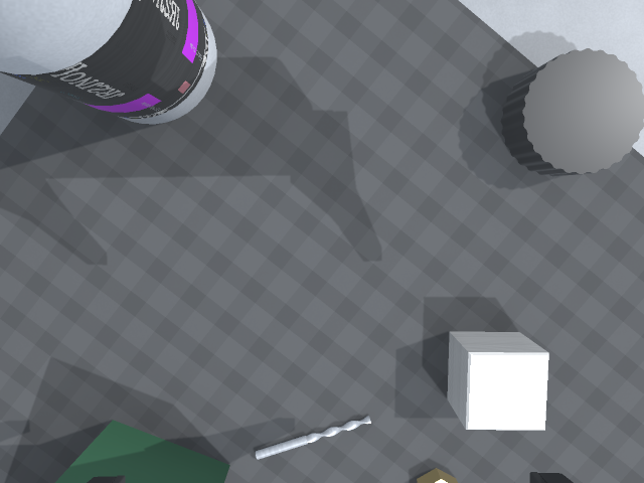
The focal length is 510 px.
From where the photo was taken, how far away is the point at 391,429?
0.207 m

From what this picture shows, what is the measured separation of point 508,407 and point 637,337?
6.9cm

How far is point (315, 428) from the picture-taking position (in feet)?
0.679

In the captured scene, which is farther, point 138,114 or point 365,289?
point 365,289

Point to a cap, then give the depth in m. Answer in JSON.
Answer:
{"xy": [574, 114], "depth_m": 0.174}

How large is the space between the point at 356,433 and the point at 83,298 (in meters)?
0.122

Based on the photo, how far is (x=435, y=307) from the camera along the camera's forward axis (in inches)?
7.97

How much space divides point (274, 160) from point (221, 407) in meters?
0.101

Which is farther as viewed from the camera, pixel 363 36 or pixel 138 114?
pixel 363 36

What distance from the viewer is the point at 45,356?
0.670 ft

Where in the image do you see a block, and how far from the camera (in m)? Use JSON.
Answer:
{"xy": [497, 380], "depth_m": 0.176}

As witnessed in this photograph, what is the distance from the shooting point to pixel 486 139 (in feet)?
0.644

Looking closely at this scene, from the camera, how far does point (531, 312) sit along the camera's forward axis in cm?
20.3

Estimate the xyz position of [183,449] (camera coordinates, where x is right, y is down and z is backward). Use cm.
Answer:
(-5.6, 8.4, -20.6)

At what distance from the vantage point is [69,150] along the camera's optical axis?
0.645ft

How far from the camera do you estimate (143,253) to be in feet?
0.657

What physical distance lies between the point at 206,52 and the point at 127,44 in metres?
0.059

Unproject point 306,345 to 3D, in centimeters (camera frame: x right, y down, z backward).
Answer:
(-0.6, 4.2, -20.4)
